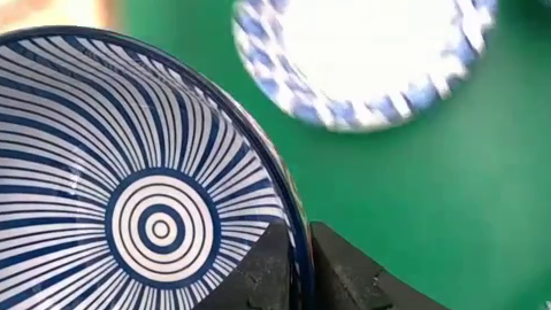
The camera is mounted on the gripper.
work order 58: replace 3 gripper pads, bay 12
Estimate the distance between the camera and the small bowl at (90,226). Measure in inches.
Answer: 6 in.
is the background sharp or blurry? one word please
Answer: blurry
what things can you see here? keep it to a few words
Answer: a striped bowl, a patterned plate, dark gripper fingers
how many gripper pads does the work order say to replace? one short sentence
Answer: it says to replace 3 gripper pads.
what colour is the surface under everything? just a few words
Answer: it's green
